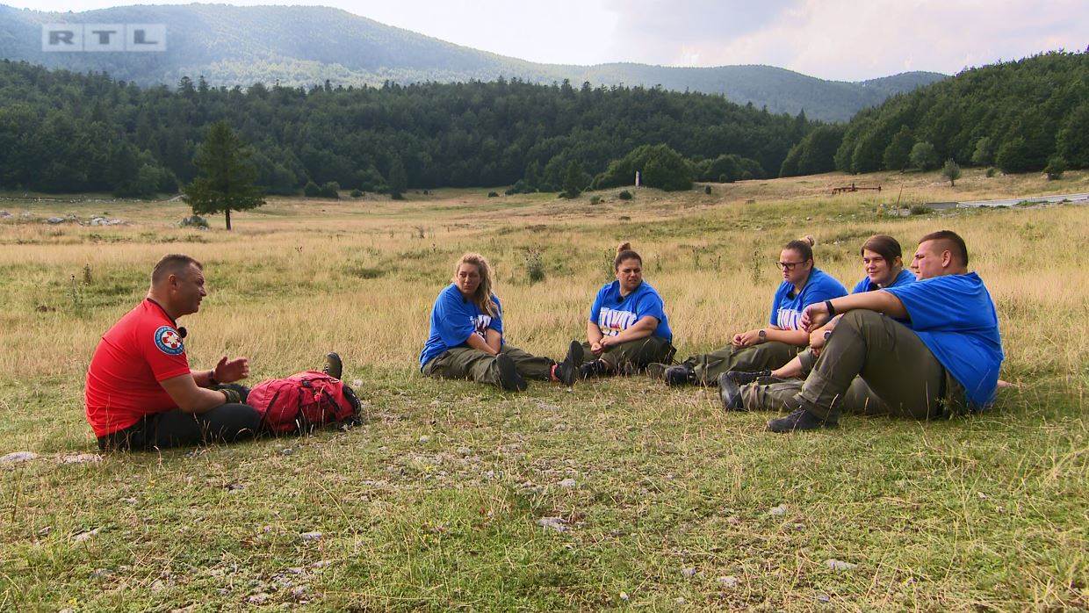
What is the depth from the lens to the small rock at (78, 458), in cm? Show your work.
Edges: (60, 459), (103, 458)
Actual span across the view ≈ 28.1 cm
Span in pixels = √((103 - 60)² + (459 - 458)²) = 43 px
Focal length ≈ 680 px
Depth = focal length · actual span / span in pixels = 680 · 28.1 / 43 = 444.4 cm
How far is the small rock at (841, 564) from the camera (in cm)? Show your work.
Edges: (825, 561), (856, 567)
Actual span across the view ≈ 13.0 cm
Span in pixels = √((856 - 825)² + (567 - 561)²) = 32 px
Depth = focal length · actual span / span in pixels = 680 · 13.0 / 32 = 276.2 cm
